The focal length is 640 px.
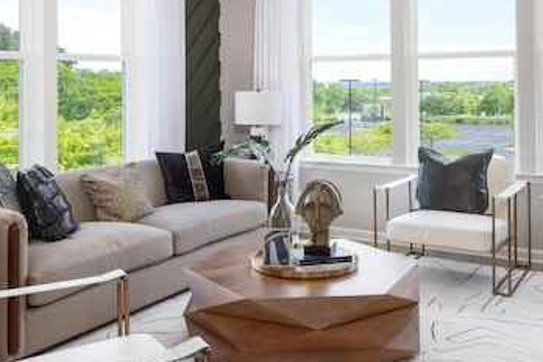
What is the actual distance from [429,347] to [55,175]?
2502mm

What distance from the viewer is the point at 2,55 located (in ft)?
14.1

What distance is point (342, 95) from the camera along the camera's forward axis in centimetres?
561

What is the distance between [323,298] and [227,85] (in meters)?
3.52

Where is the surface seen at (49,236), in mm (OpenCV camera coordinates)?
(-1198, 293, 3540)

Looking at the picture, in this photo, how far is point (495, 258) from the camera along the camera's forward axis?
4.33 meters

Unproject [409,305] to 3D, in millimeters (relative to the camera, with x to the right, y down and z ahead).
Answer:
(645, 574, 3023)

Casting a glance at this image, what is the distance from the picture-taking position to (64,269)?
327 centimetres

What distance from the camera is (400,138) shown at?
531cm

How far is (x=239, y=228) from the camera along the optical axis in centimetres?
460

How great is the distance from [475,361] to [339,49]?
323 centimetres

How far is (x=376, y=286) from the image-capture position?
2.95 m

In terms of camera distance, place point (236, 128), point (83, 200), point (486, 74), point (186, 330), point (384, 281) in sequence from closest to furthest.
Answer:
point (384, 281), point (186, 330), point (83, 200), point (486, 74), point (236, 128)

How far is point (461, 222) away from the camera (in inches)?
163

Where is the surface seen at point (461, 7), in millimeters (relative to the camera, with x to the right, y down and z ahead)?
(1524, -1396, 4999)

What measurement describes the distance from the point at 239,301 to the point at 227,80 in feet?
11.3

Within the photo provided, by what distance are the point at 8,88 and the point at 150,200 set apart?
123 centimetres

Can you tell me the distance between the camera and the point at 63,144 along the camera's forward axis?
15.6 ft

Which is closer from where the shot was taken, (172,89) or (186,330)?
(186,330)

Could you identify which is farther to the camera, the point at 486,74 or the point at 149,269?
the point at 486,74

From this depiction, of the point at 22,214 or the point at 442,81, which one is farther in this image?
the point at 442,81

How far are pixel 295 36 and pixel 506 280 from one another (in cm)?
265

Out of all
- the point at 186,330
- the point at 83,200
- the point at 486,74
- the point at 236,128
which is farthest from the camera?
the point at 236,128
